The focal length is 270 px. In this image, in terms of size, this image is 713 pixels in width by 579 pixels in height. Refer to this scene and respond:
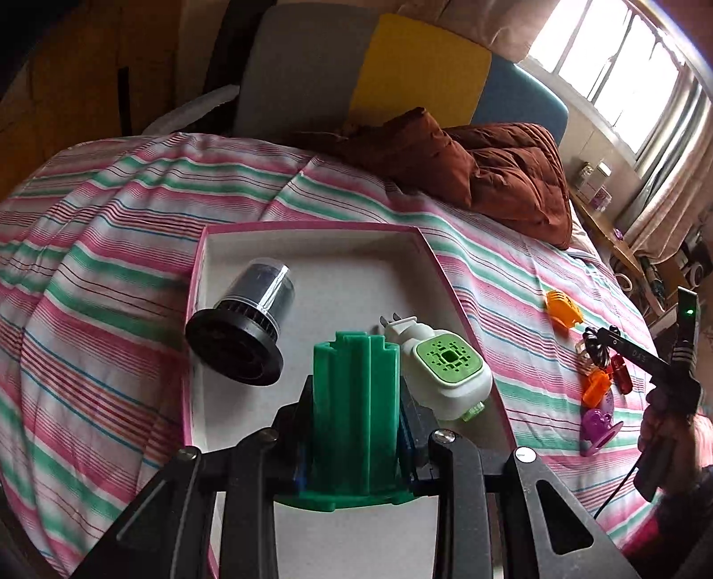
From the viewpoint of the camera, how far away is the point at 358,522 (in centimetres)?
12.1

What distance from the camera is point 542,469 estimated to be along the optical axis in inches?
2.16

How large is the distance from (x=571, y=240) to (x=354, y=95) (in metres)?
0.702

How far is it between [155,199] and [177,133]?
20.1 centimetres

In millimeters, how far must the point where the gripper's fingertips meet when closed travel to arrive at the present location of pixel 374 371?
50

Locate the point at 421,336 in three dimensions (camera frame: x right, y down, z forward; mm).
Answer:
(39, 15, 156)

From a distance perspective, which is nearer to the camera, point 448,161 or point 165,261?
point 165,261

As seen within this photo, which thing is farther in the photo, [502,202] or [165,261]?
[502,202]

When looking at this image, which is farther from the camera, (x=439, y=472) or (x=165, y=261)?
(x=165, y=261)

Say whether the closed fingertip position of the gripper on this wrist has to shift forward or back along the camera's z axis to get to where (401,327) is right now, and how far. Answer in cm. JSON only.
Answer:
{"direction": "forward", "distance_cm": 3.9}

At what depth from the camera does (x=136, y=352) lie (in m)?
0.144

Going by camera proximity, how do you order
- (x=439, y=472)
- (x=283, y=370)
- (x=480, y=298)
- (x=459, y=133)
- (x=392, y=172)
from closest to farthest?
(x=439, y=472), (x=283, y=370), (x=480, y=298), (x=392, y=172), (x=459, y=133)

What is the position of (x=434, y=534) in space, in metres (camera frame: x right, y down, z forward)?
(0.050, 0.138, 0.122)

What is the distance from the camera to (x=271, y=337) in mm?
127

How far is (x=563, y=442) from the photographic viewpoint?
0.184 metres

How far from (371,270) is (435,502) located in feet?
0.600

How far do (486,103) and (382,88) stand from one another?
1.067 feet

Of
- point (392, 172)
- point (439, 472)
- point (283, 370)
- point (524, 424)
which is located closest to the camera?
point (439, 472)

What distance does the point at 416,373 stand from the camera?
0.140 metres

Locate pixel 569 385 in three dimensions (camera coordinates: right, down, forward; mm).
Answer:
(243, 84, 230)

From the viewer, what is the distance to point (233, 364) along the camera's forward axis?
0.453 ft

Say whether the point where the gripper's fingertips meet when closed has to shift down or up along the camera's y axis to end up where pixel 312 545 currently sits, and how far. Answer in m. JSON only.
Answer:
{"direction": "down", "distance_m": 0.093}

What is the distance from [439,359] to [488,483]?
85 mm

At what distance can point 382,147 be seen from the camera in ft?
0.959

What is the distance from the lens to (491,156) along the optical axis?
1.312ft

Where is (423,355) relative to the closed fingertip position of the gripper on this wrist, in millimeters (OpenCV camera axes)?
(38, -11, 14)

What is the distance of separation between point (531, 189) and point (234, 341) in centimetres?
47.6
